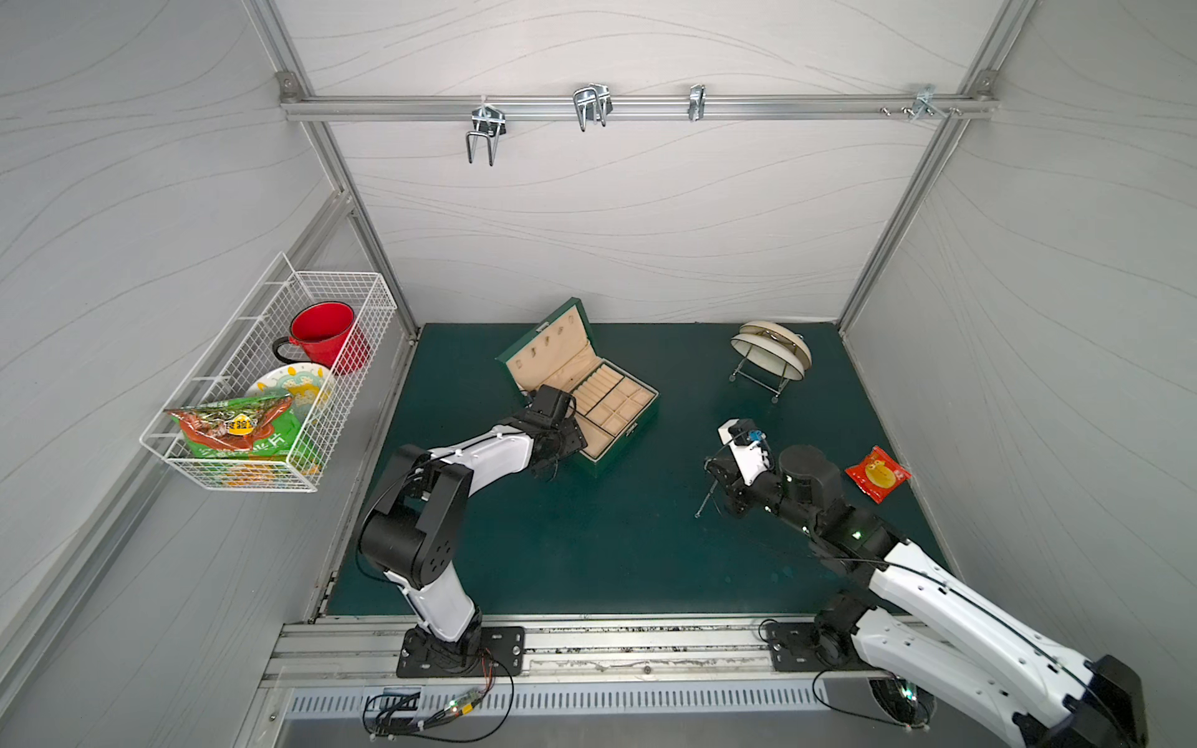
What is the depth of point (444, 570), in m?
0.50
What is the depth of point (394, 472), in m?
0.50
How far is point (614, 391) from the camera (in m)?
1.03
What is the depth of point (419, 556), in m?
0.47
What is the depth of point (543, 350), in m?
0.98
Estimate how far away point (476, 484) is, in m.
0.55
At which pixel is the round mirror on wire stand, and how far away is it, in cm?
(774, 356), 94.4 cm
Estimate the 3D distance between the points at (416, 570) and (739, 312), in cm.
101.4
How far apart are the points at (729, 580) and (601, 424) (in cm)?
38.4
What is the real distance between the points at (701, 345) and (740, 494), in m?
0.47
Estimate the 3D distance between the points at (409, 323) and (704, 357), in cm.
78.1
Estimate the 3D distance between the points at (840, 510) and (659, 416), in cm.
52.5
